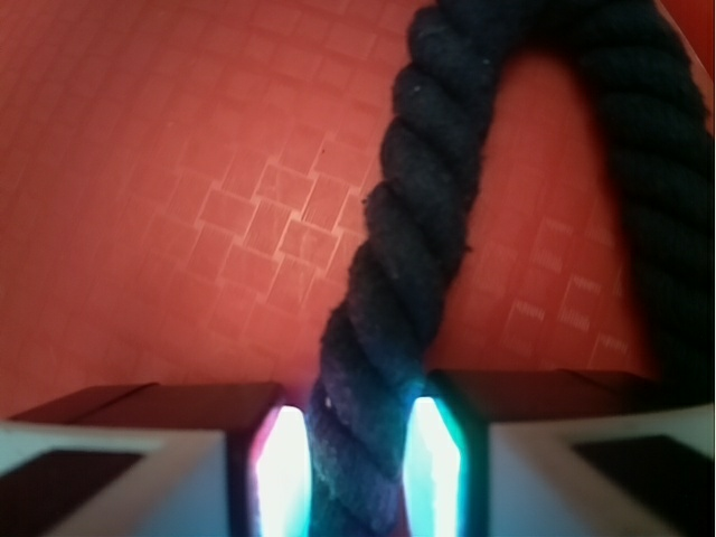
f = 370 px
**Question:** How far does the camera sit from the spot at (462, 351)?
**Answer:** 8.9 cm.

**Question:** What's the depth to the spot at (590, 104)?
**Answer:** 9.5 cm.

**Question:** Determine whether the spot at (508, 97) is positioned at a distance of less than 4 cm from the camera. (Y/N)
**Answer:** N.

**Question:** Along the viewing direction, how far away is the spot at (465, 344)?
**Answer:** 8.9 cm.

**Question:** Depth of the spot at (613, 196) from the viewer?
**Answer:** 9.2 cm.

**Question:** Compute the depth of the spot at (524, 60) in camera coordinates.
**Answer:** 9.6 cm.

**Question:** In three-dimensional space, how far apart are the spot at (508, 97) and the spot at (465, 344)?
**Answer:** 6.6 cm.

